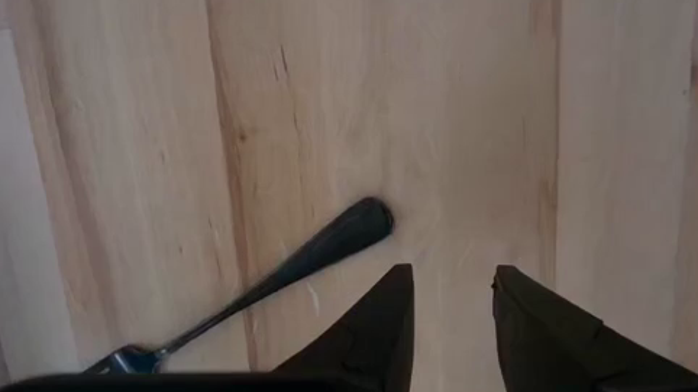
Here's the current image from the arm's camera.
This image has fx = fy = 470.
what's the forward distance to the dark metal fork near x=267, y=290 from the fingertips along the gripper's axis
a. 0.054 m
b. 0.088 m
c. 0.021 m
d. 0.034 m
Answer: b
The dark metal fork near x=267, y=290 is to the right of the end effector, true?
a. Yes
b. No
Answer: b
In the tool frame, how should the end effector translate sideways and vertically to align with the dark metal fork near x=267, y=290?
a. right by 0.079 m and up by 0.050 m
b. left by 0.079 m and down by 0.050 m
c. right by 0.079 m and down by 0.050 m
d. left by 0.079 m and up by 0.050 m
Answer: b
